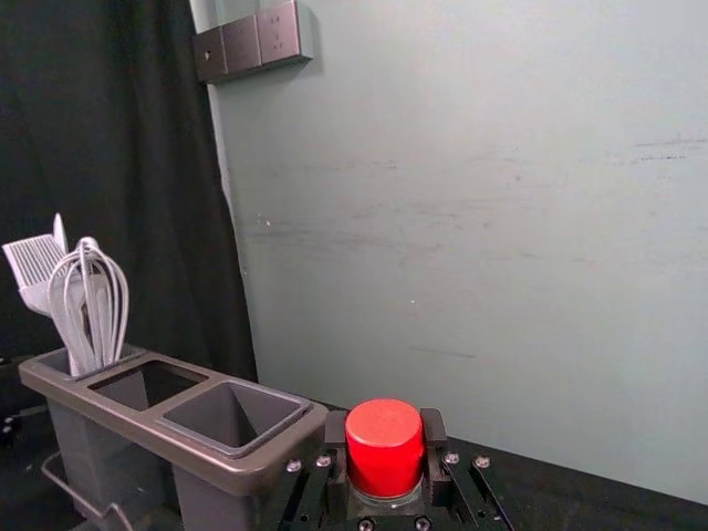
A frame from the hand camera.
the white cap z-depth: No white cap in view
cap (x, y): (384, 446)
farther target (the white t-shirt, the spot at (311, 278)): No white t-shirt in this image
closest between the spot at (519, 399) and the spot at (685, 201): The spot at (685, 201)
